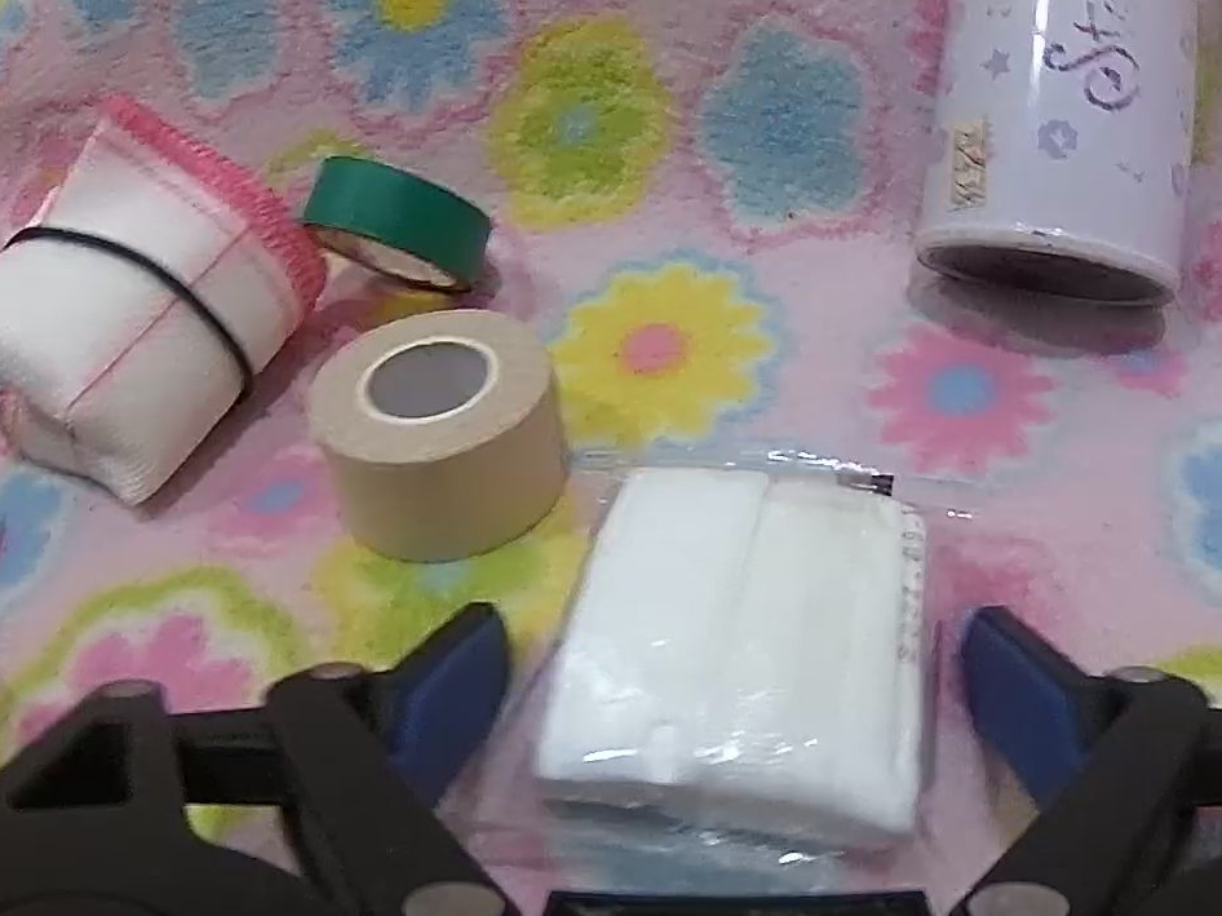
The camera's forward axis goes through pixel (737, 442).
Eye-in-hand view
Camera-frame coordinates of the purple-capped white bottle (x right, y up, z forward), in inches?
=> (2.6, 2.4, 7.4)
